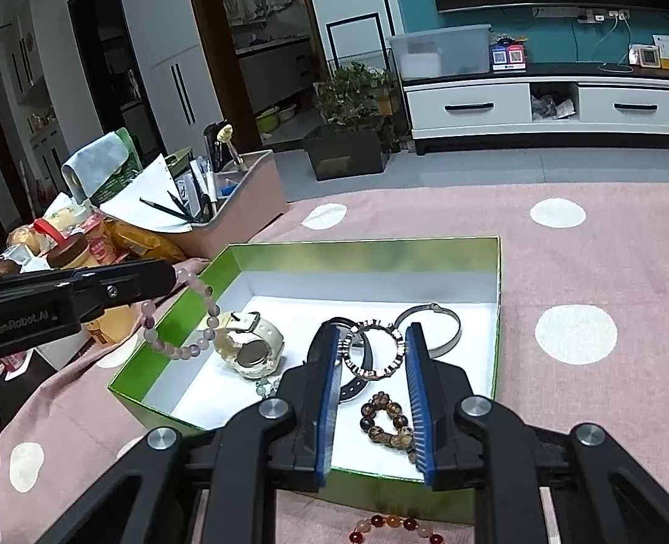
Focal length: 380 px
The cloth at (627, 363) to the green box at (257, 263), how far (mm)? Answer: 362 mm.
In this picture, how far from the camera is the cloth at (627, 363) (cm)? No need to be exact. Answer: 22 cm.
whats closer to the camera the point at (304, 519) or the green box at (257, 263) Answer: The point at (304, 519).
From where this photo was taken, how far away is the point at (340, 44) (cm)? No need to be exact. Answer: 189 cm.
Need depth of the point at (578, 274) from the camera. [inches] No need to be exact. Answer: 12 in.
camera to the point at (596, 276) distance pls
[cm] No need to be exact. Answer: 31 cm.
